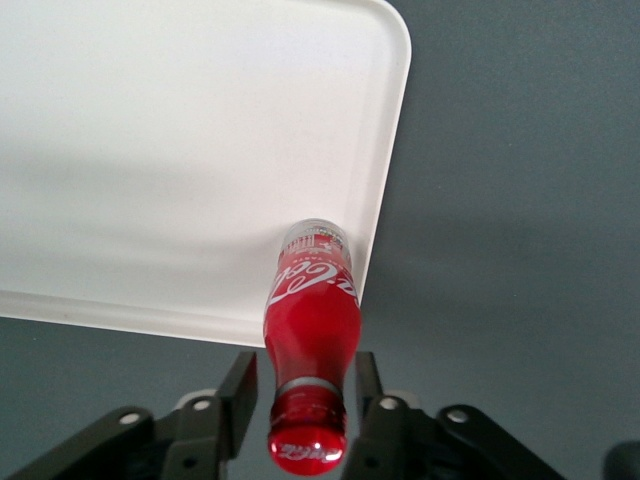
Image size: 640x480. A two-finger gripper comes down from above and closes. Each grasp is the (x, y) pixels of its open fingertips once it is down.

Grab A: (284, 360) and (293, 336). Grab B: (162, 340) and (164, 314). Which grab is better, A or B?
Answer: B

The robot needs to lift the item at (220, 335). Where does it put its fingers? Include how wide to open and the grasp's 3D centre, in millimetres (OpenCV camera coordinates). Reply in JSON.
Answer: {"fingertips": [[141, 311], [142, 338]], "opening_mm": 26, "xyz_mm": [-153, 72, 322]}

